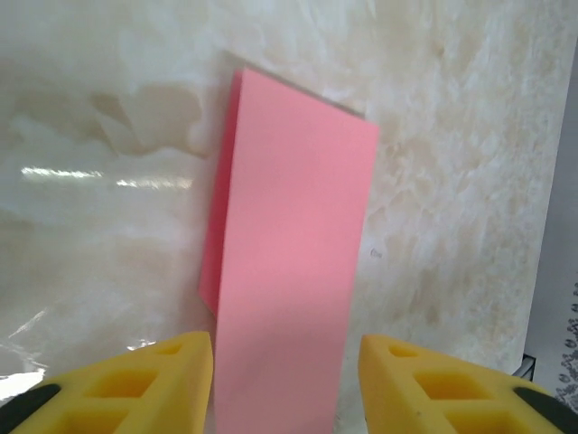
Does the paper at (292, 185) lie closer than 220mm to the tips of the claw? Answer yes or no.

Yes

